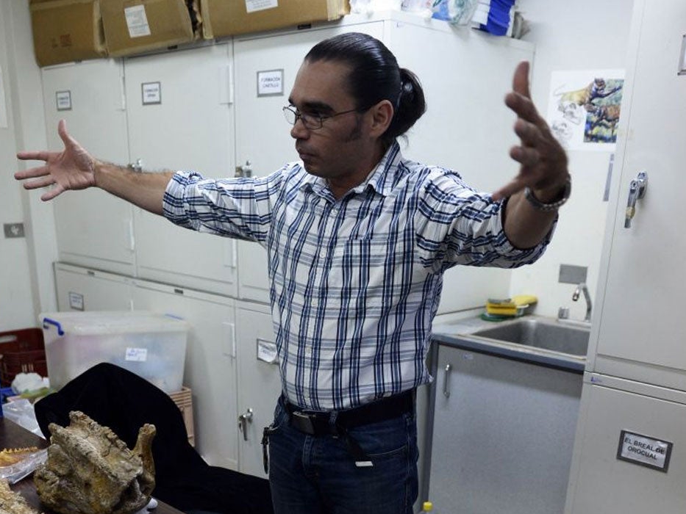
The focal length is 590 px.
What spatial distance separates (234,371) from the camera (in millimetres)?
2439

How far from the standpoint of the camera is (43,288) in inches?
131

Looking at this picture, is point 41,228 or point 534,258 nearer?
point 534,258

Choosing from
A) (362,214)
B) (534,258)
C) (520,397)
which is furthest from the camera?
(520,397)

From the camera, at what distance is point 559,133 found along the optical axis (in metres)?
2.37

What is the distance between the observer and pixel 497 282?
251 centimetres

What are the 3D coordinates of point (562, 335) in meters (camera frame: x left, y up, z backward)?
(-0.87, -0.31, -2.33)

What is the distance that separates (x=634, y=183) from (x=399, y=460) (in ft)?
3.24

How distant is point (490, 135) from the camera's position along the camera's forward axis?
232 cm

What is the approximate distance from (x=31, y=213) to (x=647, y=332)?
3.07 m

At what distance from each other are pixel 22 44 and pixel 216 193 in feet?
7.84

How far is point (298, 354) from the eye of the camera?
1284mm

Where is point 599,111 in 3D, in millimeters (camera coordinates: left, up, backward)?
(-989, 563, -2272)

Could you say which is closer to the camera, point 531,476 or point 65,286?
point 531,476

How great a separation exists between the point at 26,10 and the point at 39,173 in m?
2.21

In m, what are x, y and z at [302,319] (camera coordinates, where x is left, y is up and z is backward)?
(0.09, -0.14, -1.28)

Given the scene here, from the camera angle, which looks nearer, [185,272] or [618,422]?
[618,422]

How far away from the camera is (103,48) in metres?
2.72

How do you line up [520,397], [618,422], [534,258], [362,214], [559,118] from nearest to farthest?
[534,258] < [362,214] < [618,422] < [520,397] < [559,118]

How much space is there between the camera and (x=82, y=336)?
7.75ft

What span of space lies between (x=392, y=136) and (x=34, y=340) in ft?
9.36

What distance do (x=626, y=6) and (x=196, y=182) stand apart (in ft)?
5.78

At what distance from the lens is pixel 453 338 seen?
6.83ft
